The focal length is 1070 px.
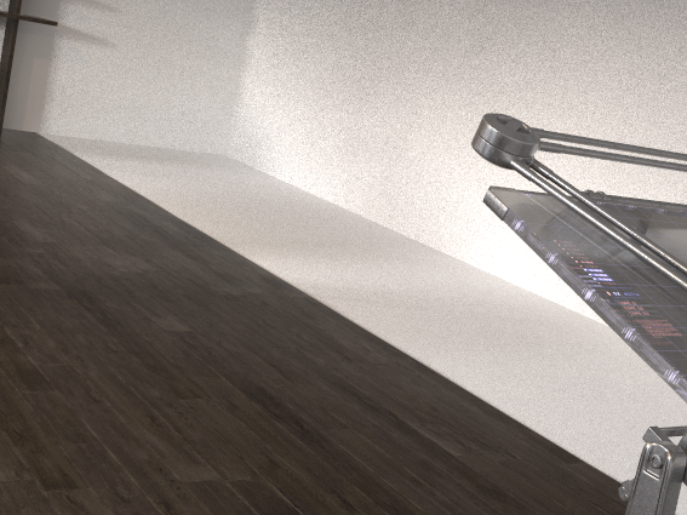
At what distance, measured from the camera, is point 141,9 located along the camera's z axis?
805cm

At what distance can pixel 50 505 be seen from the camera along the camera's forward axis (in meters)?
2.39

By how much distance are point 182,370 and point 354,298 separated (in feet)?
4.92

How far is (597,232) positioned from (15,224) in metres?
3.60

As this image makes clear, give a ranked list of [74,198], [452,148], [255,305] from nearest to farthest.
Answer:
[255,305], [74,198], [452,148]

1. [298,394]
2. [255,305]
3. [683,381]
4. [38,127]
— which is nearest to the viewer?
[683,381]

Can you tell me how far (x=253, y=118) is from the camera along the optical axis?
838 cm

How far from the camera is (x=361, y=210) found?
709 centimetres

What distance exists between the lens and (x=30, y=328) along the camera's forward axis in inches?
139

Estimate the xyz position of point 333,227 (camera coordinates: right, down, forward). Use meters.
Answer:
(-0.06, -0.18, 6.47)

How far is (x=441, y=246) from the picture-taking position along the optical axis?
20.9 feet

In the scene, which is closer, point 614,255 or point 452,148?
point 614,255

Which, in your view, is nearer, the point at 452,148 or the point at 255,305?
the point at 255,305

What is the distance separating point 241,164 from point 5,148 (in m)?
2.02

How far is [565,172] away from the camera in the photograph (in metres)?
5.55

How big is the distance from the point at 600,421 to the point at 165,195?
11.3 feet

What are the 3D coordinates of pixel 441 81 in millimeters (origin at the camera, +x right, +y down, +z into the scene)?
(596, -1067, 6451)

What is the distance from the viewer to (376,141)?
699 cm

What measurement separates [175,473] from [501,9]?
4.10 metres

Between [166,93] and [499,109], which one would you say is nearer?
[499,109]

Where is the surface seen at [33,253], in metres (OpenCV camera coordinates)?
(-1.27, -0.02, 4.47)

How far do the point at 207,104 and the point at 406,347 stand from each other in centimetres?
481

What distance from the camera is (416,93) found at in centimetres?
666
